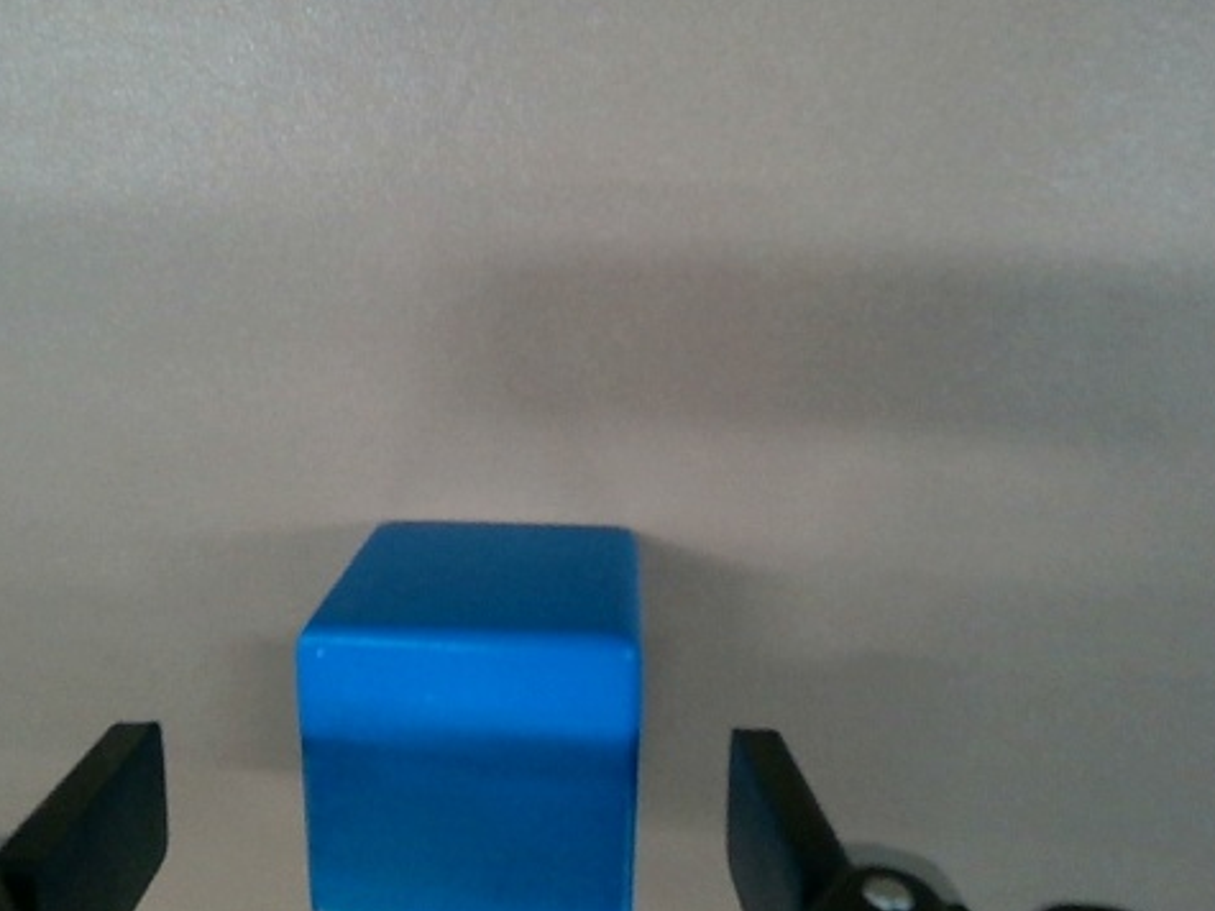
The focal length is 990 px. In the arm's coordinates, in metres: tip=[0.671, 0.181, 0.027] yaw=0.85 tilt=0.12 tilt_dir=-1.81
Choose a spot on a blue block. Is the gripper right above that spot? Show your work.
Blue block: pixel (474, 722)
Going straight down, the gripper lands at: (458, 755)
Offset right in the image ~ 0.006 m
Offset up in the image ~ 0.019 m
Image right, in the arm's axes = (cos(yaw), sin(yaw)) = (cos(0.85), sin(0.85)) = (0.660, 0.751)
Image up, in the arm's axes = (-sin(yaw), cos(yaw)) = (-0.751, 0.660)
Move = offset right * image right + offset up * image up = 0.006 * (0.660, 0.751) + 0.019 * (-0.751, 0.660) = (-0.010, 0.017) m
Goal = tip + move = (0.671, 0.181) + (-0.010, 0.017) = (0.661, 0.198) m
Distance to move = sqrt((-0.010)**2 + 0.017**2) = 0.01972 m
Lined up (within 0.02 m)? 0.01972 < 0.02, so yes
